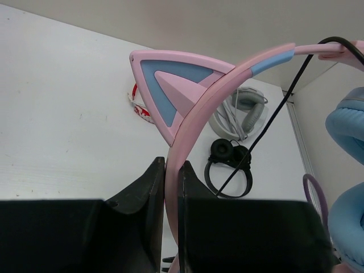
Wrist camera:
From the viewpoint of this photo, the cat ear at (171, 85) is 11 centimeters away.
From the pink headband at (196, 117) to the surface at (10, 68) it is 65 centimeters.
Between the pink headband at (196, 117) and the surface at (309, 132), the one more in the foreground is the pink headband at (196, 117).
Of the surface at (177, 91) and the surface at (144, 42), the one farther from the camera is the surface at (144, 42).
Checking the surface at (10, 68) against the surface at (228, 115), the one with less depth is the surface at (10, 68).
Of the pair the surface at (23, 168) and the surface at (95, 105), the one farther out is the surface at (95, 105).
